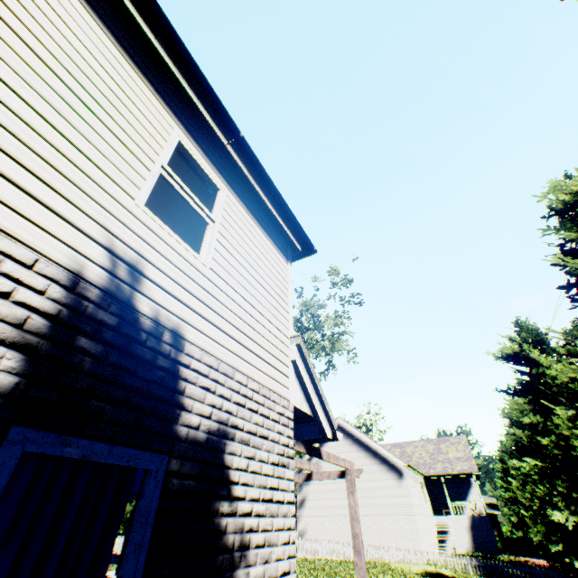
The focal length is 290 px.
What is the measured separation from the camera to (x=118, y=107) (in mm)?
2883

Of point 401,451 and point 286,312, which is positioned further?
point 401,451

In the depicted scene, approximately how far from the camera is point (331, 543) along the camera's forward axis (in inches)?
890

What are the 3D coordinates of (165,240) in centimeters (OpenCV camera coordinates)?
(-123, -48, 289)

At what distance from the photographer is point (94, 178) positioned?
7.79ft

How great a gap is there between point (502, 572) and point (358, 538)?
2136 centimetres

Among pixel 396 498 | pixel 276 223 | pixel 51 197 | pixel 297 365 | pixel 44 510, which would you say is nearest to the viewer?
pixel 44 510

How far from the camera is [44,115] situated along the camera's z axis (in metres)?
2.16

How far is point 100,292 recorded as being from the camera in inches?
83.4

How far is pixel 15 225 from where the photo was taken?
5.80 feet

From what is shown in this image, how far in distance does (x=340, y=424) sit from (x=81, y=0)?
31507 millimetres

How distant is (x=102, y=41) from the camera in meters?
2.97

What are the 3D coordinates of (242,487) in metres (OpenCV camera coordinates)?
(-0.45, 1.91, 2.79)

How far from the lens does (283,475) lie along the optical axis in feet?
11.3

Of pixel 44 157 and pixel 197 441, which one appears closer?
pixel 44 157

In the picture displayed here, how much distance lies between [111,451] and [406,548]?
94.2 ft

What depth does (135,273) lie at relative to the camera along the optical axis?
8.02 feet

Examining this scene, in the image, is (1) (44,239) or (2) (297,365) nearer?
(1) (44,239)

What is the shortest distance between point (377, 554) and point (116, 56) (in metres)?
29.1

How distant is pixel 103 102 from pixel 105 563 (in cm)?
370

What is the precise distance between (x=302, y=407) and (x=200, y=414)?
221cm

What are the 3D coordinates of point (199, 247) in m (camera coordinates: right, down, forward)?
(-1.90, -0.89, 6.12)

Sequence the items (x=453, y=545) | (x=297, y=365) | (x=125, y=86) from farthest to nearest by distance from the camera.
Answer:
(x=453, y=545), (x=297, y=365), (x=125, y=86)
